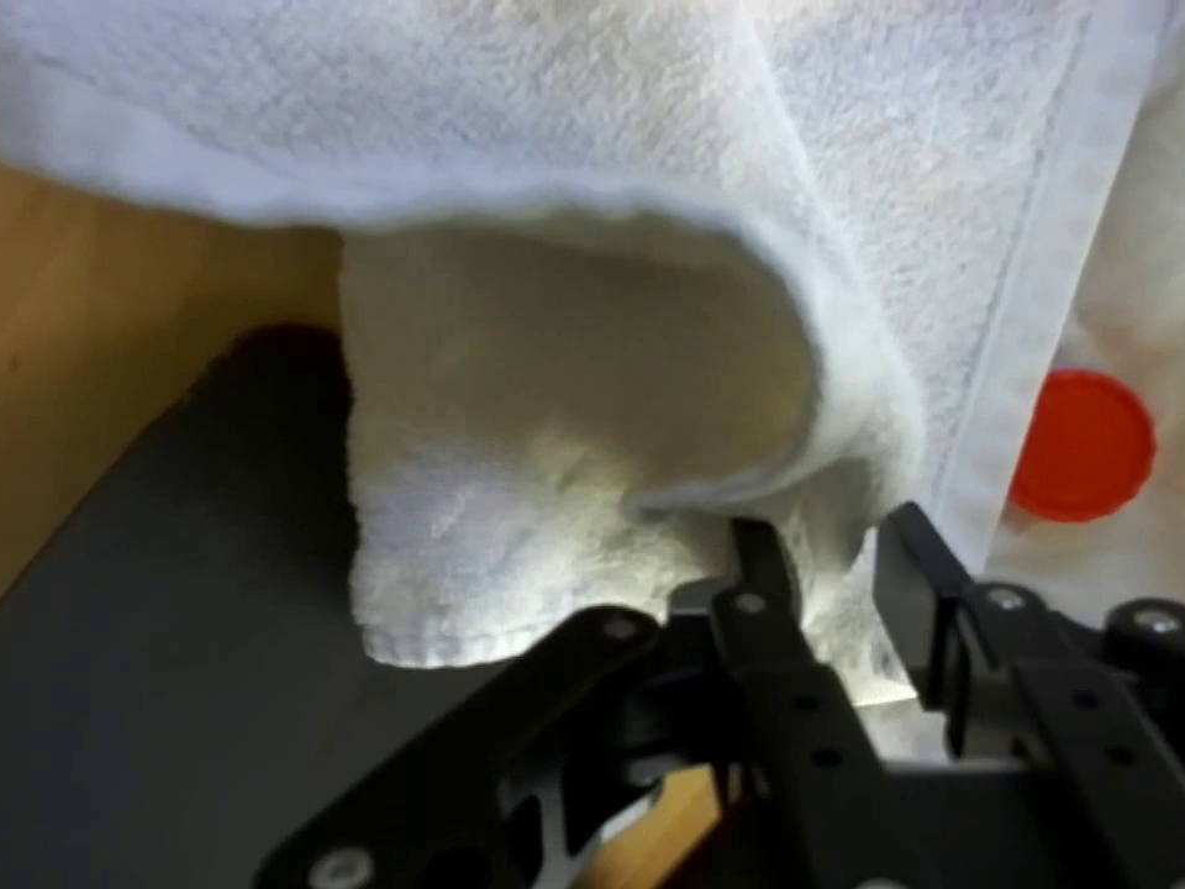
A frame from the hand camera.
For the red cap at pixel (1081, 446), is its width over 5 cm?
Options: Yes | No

No

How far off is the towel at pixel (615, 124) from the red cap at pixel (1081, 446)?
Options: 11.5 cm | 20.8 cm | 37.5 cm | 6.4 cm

11.5 cm

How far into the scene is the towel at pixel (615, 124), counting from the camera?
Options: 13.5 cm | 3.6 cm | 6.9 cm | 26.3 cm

13.5 cm

